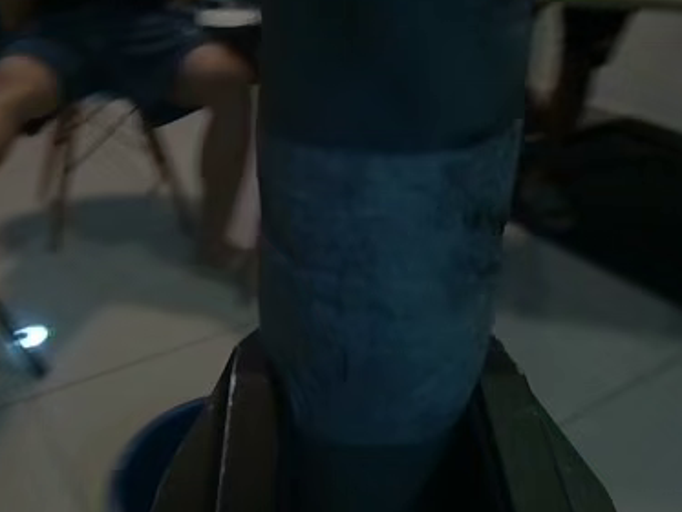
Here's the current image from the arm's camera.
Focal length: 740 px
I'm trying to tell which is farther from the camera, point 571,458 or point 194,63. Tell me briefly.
From the camera's viewpoint, the farther of point 571,458 and point 194,63 is point 194,63.
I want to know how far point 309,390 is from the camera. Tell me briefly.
The distance between the lens and point 309,390 is 7.4 cm.
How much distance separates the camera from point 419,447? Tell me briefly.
From the viewpoint of this photo, point 419,447 is 7.5 cm away.
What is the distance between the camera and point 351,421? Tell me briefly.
The range from the camera to point 351,421 is 7.4 cm.
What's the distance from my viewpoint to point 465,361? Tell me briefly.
Measured from the camera, point 465,361 is 7.4 cm away.
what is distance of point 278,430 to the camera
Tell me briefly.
Point 278,430 has a depth from the camera of 7.6 cm.
